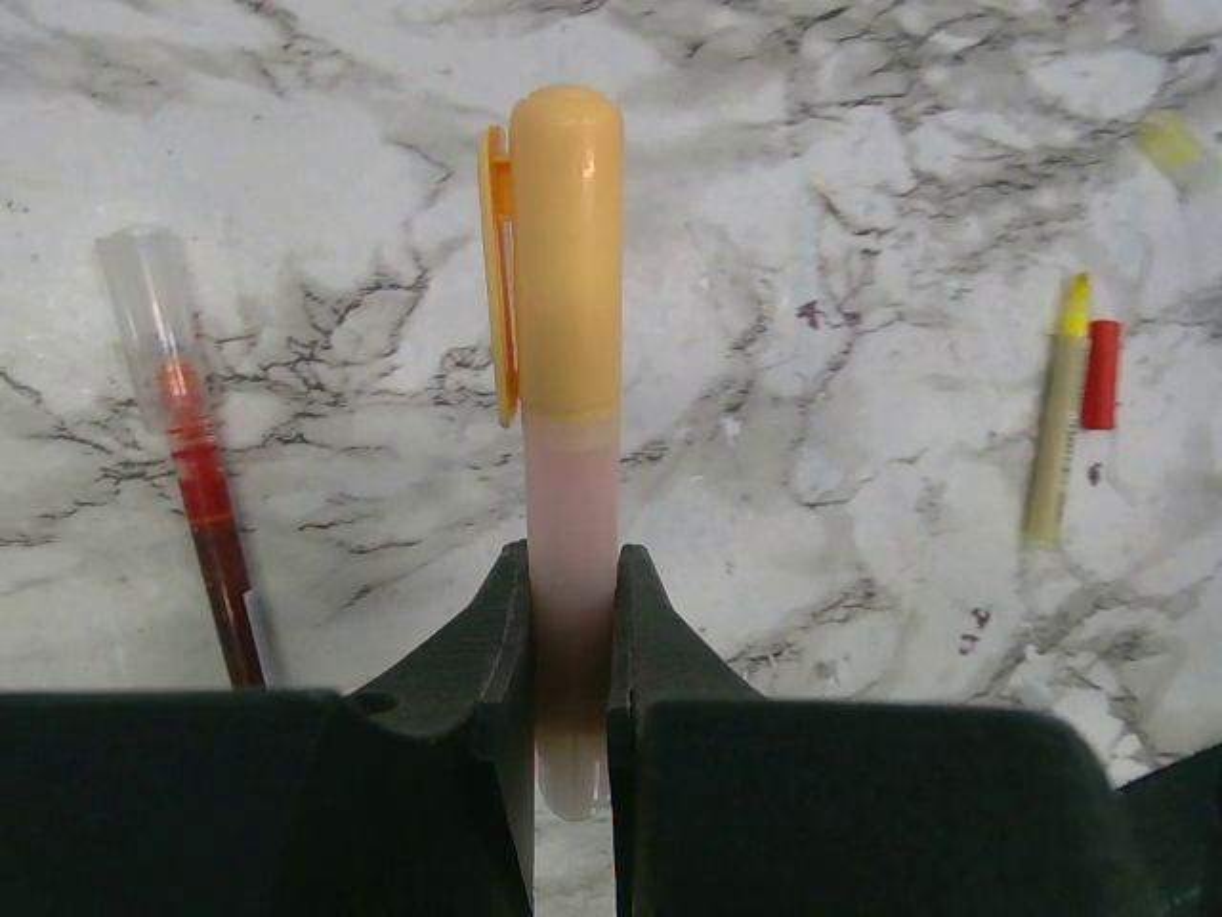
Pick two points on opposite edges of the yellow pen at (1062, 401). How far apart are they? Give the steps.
True size ≈ 10.4 cm
Opposite edges: (1038, 547), (1084, 274)
Size in pixels = sqrt((1084 - 1038)^2 + (547 - 274)^2) = 277 px
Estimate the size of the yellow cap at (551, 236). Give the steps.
True size ≈ 4.0 cm
Opposite edges: (551, 88), (551, 415)
Size in pixels = 415 - 88 = 327 px
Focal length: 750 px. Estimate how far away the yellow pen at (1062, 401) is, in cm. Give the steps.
Distance from the camera = focal length * true size / size in pixels = 750 * 10.4 / 277 = 28.2 cm
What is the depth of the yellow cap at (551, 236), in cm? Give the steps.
Distance from the camera = focal length * true size / size in pixels = 750 * 4.0 / 327 = 9.2 cm
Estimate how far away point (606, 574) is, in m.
0.114
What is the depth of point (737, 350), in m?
0.229
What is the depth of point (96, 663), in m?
0.170
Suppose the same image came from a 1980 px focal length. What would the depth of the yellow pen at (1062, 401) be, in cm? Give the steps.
Distance from the camera = focal length * true size / size in pixels = 1980 * 10.4 / 277 = 74.3 cm
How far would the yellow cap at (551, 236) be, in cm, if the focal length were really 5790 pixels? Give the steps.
Distance from the camera = focal length * true size / size in pixels = 5790 * 4.0 / 327 = 70.8 cm
